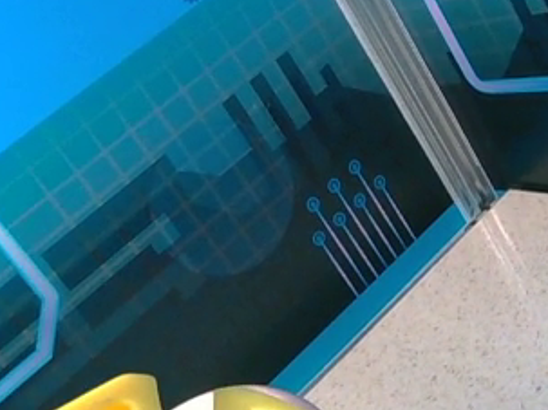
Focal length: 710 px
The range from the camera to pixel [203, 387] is 32.8 in.
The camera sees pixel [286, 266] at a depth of 34.3 in.
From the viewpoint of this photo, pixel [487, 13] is 30.2 in away.
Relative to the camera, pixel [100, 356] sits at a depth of 30.3 in.
